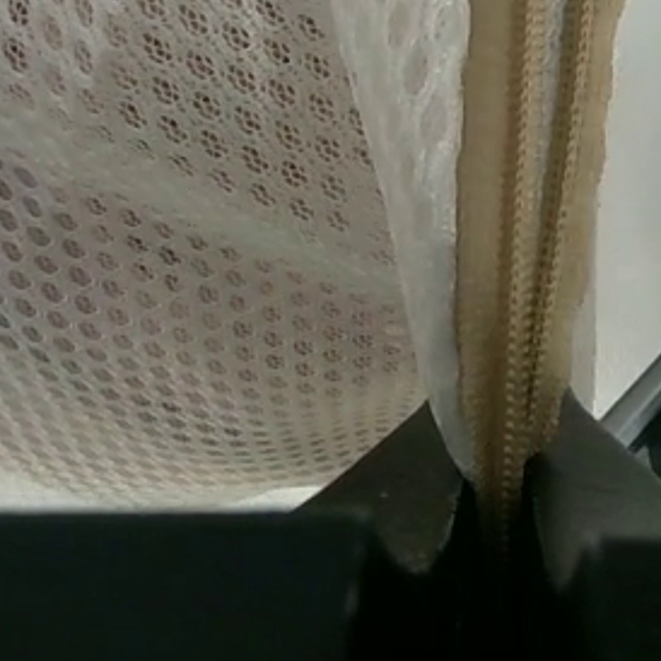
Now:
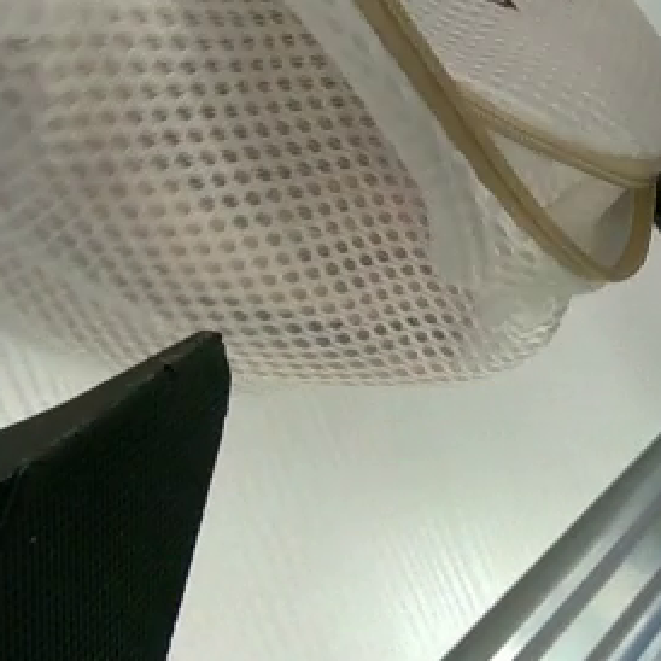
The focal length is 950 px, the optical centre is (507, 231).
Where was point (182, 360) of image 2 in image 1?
on the gripper
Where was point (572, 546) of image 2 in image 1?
hidden
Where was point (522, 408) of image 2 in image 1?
hidden
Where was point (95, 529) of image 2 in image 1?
on the gripper
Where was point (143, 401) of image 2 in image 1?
on the gripper
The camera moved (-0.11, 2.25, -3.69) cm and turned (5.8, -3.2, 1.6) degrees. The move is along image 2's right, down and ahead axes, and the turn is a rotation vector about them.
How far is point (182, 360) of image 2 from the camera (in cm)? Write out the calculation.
Match in image 1: it moves with the camera, so can't triangulate
Depth ~ 13.0 cm
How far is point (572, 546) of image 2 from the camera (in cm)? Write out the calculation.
Match in image 1: hidden, so can't triangulate
Depth ~ 37.3 cm
